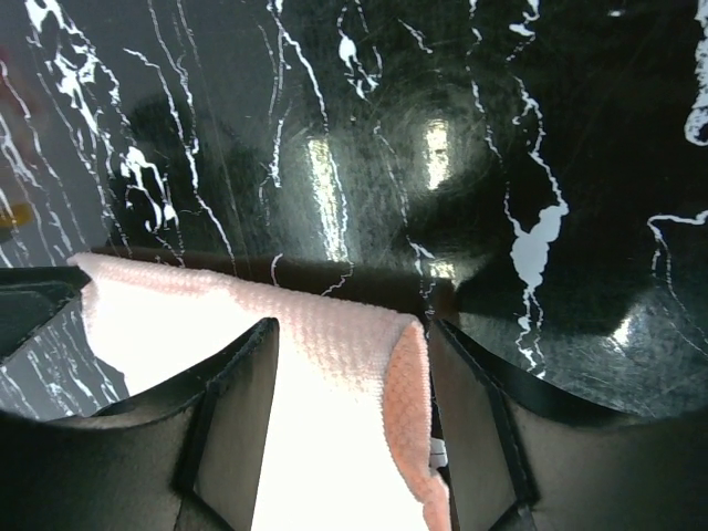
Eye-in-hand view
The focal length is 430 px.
distance from camera to point x=19, y=148, in mm? No need to be exact. 272mm
Can you tell me whether point x=620, y=366 or point x=339, y=344 is closer to the camera? point x=620, y=366
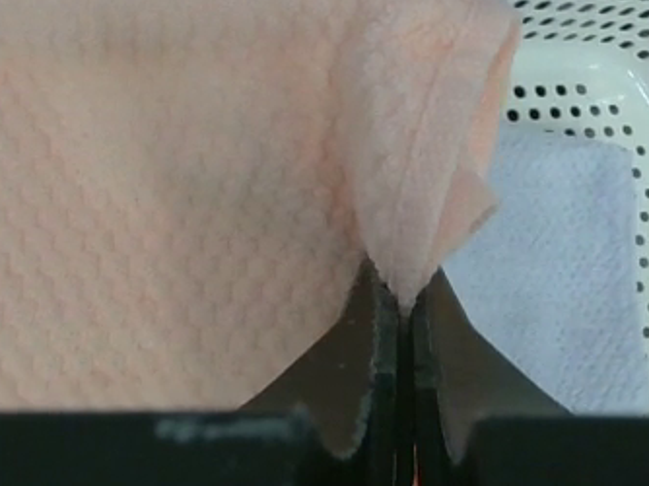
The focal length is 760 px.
distance from camera to point x=506, y=405, in mm? No need to be exact. 80mm
Can you tell me whether point x=385, y=271 or point x=47, y=80 is closer to the camera? point x=385, y=271
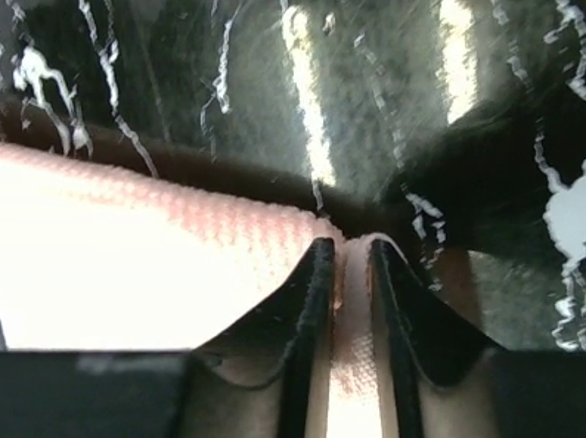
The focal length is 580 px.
distance from camera to point x=456, y=30, in mm? No need to be exact. 118mm
Can you tell me whether point x=512, y=254 or point x=89, y=180 is closer to the camera? point x=512, y=254
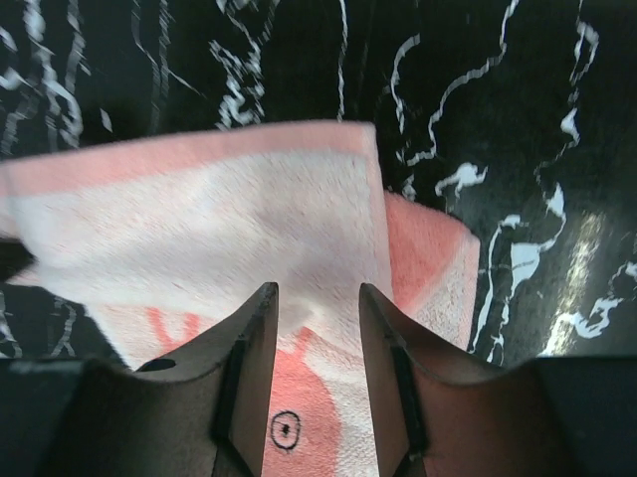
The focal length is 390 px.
distance from camera to point x=94, y=54, in mm? No need to be exact. 197mm
